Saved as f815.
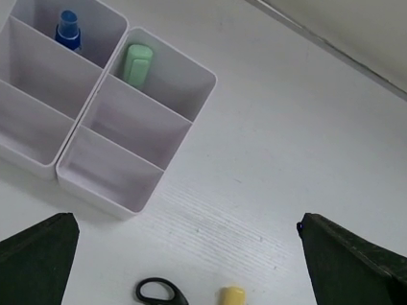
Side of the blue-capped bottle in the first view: left.
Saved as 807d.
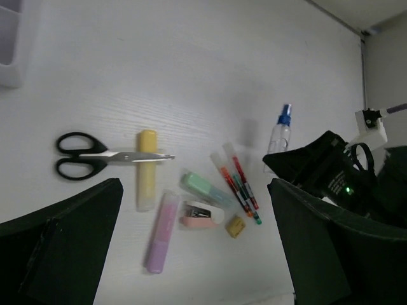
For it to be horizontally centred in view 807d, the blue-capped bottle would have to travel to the left.
